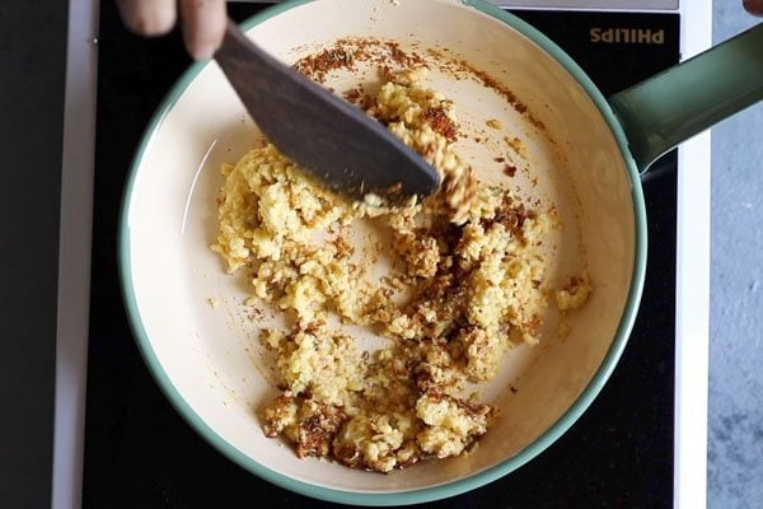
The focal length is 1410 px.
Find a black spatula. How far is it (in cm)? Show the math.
Pixel: (322, 127)
Endpoints: (218, 51), (429, 194)
Apparent size = √((429 − 218)² + (194 − 51)²) = 255 px
Actual size ≈ 11.3 cm
Distance from the camera = focal length × actual size / apparent size = 1410 × 11.3 / 255 = 62.5 cm
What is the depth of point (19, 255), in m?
0.760
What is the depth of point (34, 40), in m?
0.764
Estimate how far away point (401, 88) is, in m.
0.694
